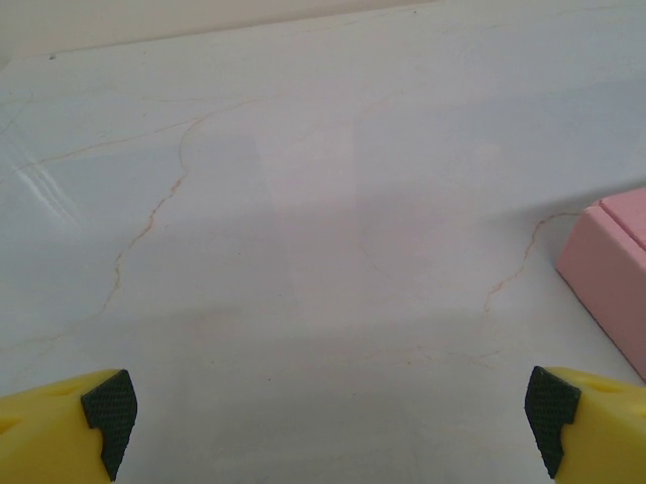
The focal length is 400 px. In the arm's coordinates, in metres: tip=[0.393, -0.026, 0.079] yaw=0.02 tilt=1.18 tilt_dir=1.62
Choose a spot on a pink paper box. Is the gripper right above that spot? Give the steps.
Pink paper box: at (602, 261)
Going straight down, the gripper lands at: (344, 457)
Error right in the image ≈ 0.103 m
Error up in the image ≈ 0.059 m
Image right, in the arm's axes = (cos(yaw), sin(yaw)) = (cos(0.02), sin(0.02)) = (1.000, 0.020)
Image up, in the arm's axes = (-sin(yaw), cos(yaw)) = (-0.020, 1.000)
Move = error right · image right + error up · image up = 0.103 · (1.000, 0.020) + 0.059 · (-0.020, 1.000) = (0.102, 0.061) m
New position = tip + move = (0.393, -0.026) + (0.102, 0.061) = (0.495, 0.035) m
Length of the move = √(0.102² + 0.061²) = 0.119 m
Lined up (within 0.02 m)? 0.119 ≥ 0.02, so no
